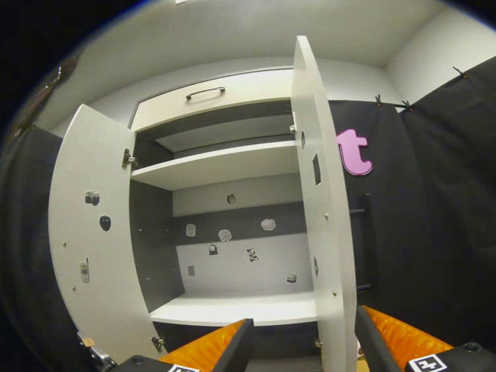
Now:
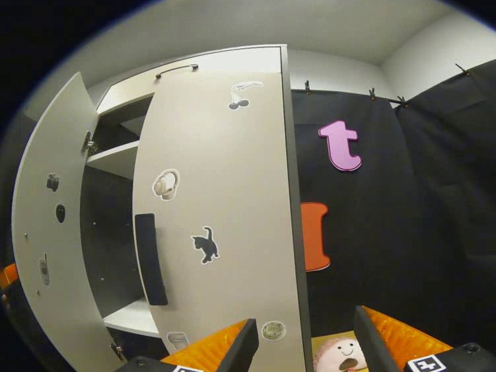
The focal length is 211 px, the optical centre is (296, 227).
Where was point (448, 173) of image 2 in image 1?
[452, 173]
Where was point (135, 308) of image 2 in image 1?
[177, 304]
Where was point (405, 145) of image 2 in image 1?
[412, 147]
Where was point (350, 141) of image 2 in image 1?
[361, 147]
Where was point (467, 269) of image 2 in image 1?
[474, 261]
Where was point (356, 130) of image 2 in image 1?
[366, 137]
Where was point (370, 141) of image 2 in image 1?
[379, 146]
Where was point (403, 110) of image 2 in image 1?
[408, 114]
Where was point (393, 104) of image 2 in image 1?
[399, 108]
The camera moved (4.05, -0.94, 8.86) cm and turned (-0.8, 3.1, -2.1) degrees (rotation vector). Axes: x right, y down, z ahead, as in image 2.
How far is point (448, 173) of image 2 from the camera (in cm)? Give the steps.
Match in image 1: (452, 173)
Lens distortion: too large to triangulate
Estimated depth ≈ 80.3 cm
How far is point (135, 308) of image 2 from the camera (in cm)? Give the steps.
Match in image 1: (177, 304)
Lens distortion: too large to triangulate
Estimated depth ≈ 45.7 cm
